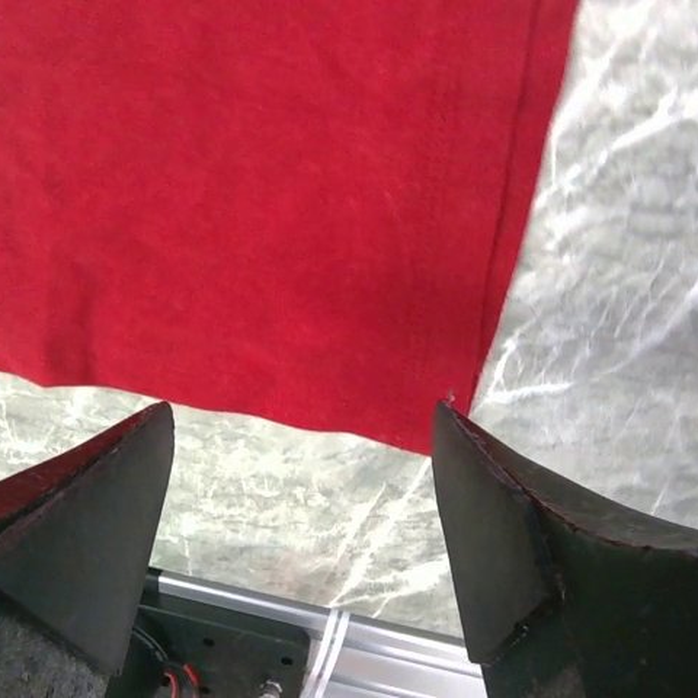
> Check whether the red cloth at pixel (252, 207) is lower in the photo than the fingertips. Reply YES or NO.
NO
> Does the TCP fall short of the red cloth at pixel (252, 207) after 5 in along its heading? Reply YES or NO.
NO
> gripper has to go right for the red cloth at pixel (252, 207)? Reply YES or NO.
NO
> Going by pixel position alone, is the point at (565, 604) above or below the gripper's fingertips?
below
